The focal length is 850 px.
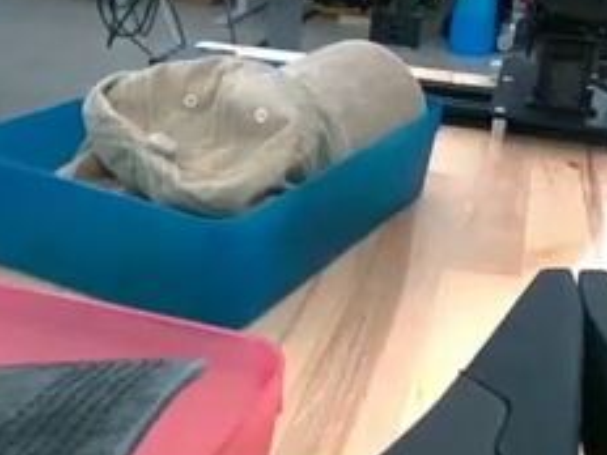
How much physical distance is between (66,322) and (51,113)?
0.720 ft

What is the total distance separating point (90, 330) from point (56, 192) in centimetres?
13.0

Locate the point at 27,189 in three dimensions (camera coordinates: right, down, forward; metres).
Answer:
(-0.138, -0.021, 0.479)

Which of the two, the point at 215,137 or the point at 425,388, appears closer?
the point at 425,388

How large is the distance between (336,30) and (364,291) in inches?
115.76

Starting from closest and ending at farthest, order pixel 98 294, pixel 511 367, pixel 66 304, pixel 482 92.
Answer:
pixel 511 367
pixel 66 304
pixel 98 294
pixel 482 92

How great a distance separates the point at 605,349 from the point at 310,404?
326mm

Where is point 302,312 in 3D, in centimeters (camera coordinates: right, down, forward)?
(0.2, 4.5, 46.9)

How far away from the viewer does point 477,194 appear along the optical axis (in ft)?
2.029

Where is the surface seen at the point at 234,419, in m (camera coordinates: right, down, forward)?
(-0.023, 0.070, 0.328)

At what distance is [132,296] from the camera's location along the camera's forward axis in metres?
0.477

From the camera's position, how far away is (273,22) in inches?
98.17

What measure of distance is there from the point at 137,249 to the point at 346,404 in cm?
13.6

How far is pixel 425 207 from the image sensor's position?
0.596m

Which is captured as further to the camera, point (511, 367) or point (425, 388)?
point (425, 388)

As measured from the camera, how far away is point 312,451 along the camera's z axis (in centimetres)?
37.0

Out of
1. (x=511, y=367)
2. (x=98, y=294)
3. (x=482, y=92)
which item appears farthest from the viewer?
(x=482, y=92)

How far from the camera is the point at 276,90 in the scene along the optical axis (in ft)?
1.695

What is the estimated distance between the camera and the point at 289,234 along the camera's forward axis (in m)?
0.464

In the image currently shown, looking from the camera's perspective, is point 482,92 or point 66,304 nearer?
point 66,304

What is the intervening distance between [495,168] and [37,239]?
0.343 meters

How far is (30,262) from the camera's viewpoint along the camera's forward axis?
509mm

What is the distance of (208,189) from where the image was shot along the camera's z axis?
0.460 meters
